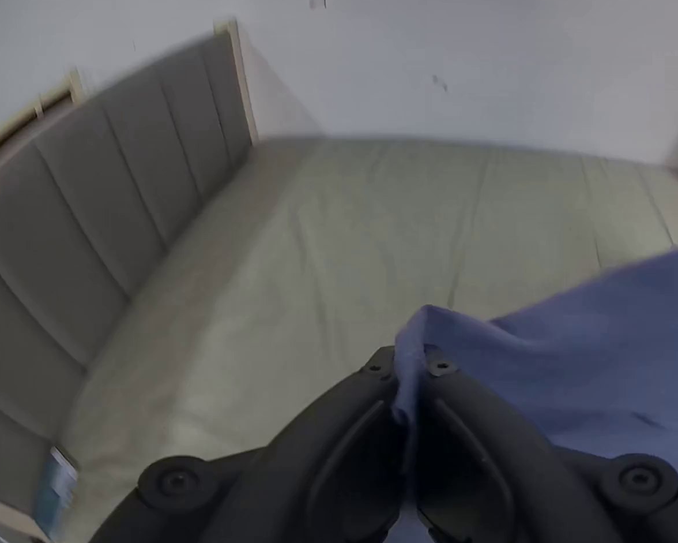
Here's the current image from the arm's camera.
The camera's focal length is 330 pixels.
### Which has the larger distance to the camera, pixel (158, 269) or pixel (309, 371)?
Pixel (158, 269)

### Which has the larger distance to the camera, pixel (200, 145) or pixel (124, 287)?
Pixel (200, 145)

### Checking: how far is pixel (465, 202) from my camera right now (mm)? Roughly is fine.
654 millimeters

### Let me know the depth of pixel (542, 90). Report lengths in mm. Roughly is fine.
663 millimeters

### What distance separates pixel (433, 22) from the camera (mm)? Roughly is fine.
627 millimeters

